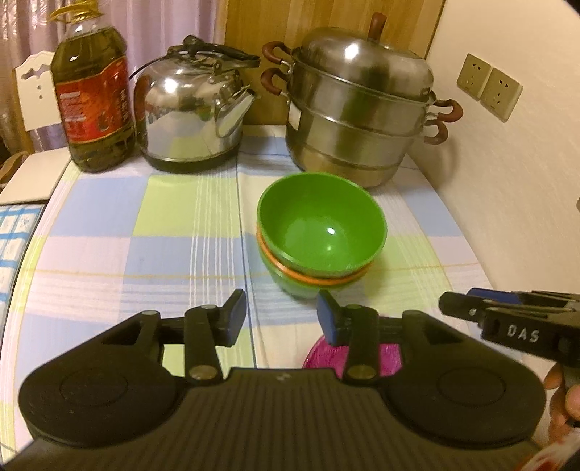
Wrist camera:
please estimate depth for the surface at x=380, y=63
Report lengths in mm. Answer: approximately 336 millimeters
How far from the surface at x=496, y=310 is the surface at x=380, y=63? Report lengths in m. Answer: approximately 0.372 meters
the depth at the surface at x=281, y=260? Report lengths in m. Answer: approximately 0.278 meters
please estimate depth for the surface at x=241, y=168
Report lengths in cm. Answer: approximately 52.2 centimeters
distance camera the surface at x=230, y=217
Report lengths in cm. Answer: approximately 44.1 centimeters
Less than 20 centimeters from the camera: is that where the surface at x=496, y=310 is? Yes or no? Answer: yes
